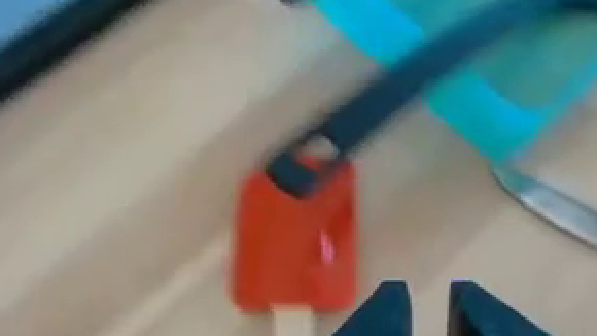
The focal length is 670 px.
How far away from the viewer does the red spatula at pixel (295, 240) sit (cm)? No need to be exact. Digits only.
34
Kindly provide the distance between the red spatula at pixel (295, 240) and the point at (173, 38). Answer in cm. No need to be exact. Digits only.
15
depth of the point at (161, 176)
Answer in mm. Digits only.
370
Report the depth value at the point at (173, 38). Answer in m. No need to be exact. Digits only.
0.41
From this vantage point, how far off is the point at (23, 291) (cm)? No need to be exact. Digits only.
35
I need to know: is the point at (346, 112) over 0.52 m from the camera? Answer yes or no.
no
